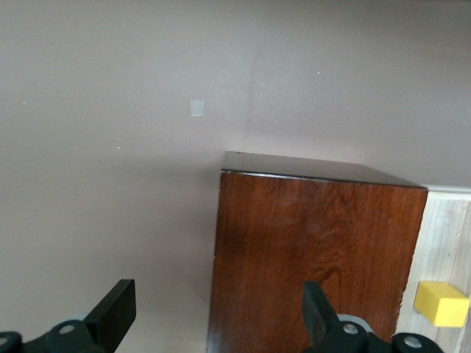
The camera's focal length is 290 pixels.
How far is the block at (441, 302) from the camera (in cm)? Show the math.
Physical size ≈ 7.2 cm
Edge pixels: (436, 326), (446, 283)
Size in pixels = √((446 - 436)² + (326 - 283)²) = 44 px
Distance = focal length × physical size / size in pixels = 290 × 7.2 / 44 = 47.5 cm
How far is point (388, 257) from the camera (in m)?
0.362
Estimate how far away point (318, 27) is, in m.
0.499
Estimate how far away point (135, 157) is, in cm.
53.7
